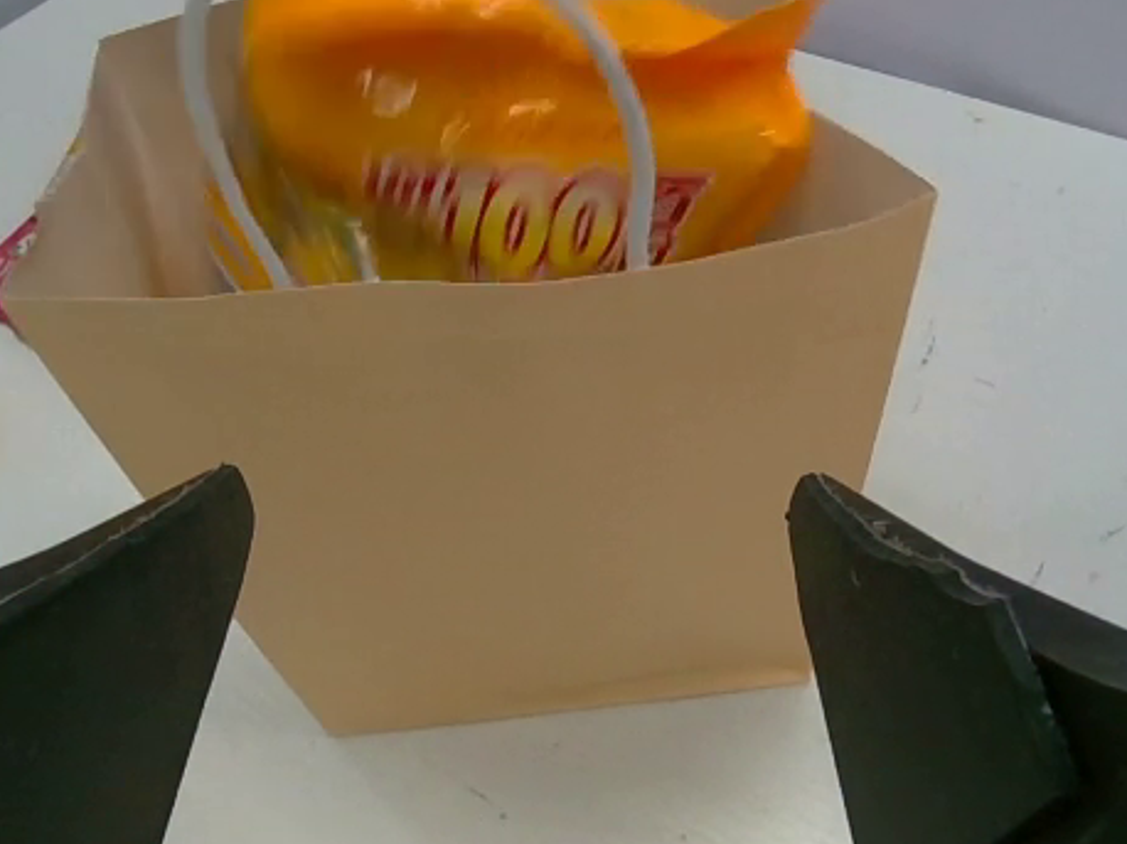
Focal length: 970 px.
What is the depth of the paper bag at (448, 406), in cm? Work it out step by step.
True size ≈ 22.2 cm
Opposite edges: (33, 345), (863, 467)
Apparent size = √((863 − 33)² + (467 − 345)²) = 839 px
Depth = focal length × true size ÷ apparent size = 970 × 22.2 ÷ 839 = 25.7 cm
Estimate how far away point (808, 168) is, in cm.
24.8
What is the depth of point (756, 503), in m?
0.293
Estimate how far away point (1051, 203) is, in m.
0.578
